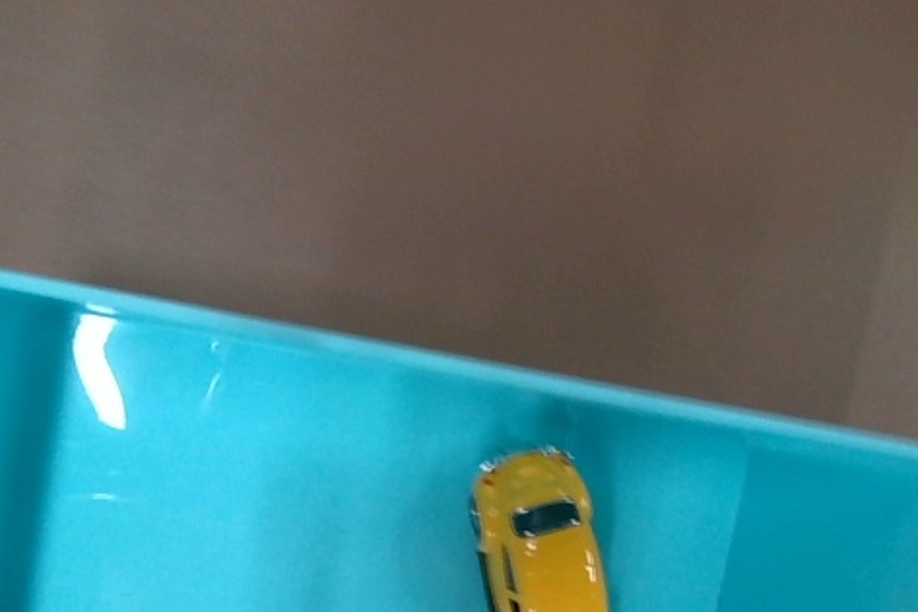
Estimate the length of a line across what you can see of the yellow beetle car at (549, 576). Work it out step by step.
Actual size ≈ 4.4 cm
Edges: (487, 589), (603, 566)
Size in pixels = √((603 - 487)² + (589 - 566)²) = 118 px
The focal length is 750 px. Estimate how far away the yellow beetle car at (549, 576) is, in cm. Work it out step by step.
Depth = focal length × actual size / size in pixels = 750 × 4.4 / 118 = 28.0 cm
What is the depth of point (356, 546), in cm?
29.6
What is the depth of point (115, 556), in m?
0.28
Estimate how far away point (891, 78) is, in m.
0.33
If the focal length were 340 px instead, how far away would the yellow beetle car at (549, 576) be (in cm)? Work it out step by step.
Depth = focal length × actual size / size in pixels = 340 × 4.4 / 118 = 12.7 cm
